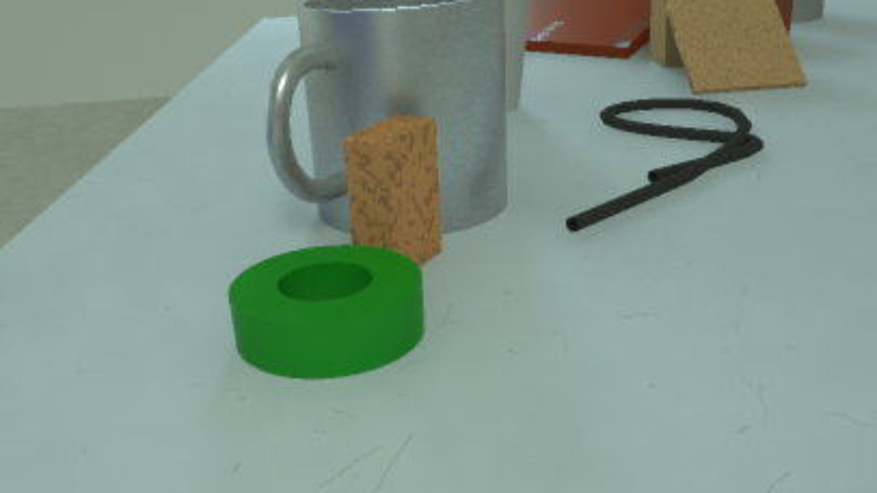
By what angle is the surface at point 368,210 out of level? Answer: 90°
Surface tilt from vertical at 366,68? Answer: 0°
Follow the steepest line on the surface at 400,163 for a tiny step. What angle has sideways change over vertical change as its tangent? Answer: 0°
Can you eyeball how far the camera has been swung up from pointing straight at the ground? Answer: 68°
